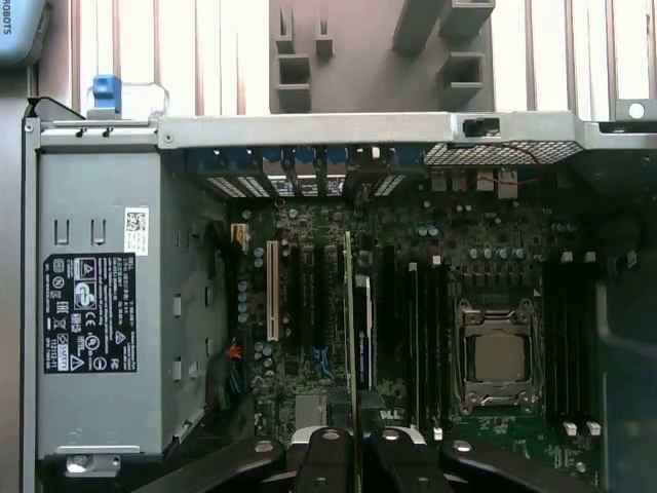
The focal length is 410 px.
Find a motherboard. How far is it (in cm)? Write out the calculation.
Pixel: (470, 282)
Endpoints: (231, 328), (593, 328)
Span in the image = 593 - 231 = 362 px
Real span ~ 32.4 cm
Depth = focal length * real span / span in the image = 410 * 32.4 / 362 = 36.7 cm
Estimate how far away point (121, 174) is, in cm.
21.8
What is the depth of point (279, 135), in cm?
21.4
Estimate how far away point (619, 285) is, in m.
0.340
